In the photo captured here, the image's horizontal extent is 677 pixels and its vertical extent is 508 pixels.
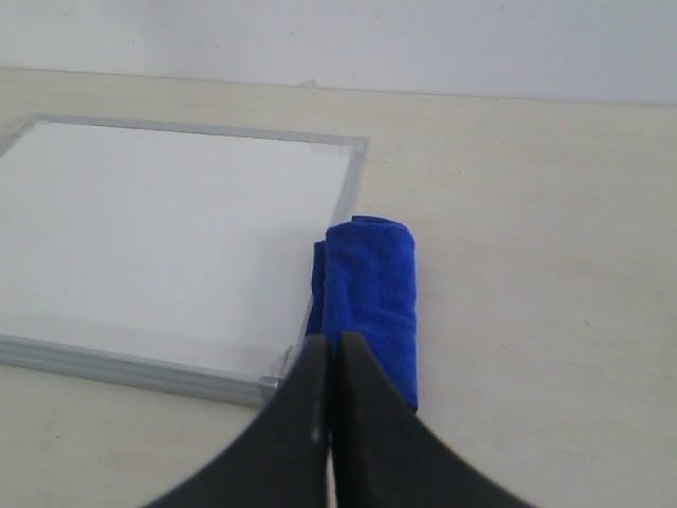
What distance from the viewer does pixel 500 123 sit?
56.0 centimetres

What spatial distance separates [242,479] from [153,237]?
1.429 ft

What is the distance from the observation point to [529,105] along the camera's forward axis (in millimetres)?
580

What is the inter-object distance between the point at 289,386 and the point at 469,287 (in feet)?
1.121

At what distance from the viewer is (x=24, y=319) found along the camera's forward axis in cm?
41.5

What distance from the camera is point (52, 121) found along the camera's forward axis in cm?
61.8

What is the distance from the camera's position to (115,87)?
2.188 ft

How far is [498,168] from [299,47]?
26.5cm

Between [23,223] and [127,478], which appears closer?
[127,478]

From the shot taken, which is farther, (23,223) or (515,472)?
(23,223)

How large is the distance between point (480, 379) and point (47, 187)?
45.1 cm

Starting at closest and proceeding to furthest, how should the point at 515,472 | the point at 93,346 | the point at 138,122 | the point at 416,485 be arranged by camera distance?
1. the point at 416,485
2. the point at 515,472
3. the point at 93,346
4. the point at 138,122

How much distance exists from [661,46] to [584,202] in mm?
187

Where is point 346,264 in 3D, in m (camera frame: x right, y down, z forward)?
(0.007, 0.024, 0.390)

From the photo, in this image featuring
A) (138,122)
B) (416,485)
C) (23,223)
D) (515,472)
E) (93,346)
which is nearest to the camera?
(416,485)

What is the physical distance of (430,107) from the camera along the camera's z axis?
0.592 metres

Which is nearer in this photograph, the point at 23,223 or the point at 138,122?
the point at 23,223

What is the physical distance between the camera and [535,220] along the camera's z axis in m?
0.456

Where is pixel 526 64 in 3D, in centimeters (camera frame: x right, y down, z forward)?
(20.0, -17.8, 55.5)

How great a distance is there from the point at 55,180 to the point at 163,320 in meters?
0.235

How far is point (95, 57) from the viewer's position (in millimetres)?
670

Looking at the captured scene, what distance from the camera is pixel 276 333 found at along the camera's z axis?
39.0 cm

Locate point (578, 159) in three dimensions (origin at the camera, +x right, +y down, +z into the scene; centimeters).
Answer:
(23.4, -7.1, 51.0)
